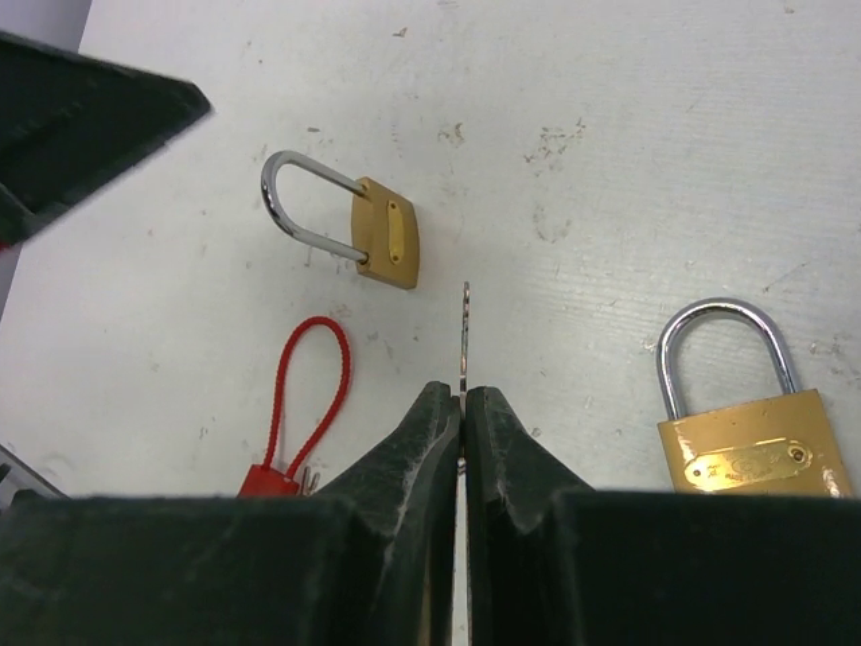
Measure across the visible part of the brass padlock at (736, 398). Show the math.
Physical size ≈ 6.3 cm
Endpoints: (665, 398), (819, 398)
Size in pixels = 819 - 665 = 154 px
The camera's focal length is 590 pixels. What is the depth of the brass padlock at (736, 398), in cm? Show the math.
Depth = focal length × physical size / size in pixels = 590 × 6.3 / 154 = 24.1 cm
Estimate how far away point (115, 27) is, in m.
0.592
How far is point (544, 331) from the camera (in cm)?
31.4
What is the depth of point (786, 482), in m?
0.237
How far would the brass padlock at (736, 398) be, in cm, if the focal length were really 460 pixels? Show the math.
Depth = focal length × physical size / size in pixels = 460 × 6.3 / 154 = 18.8 cm
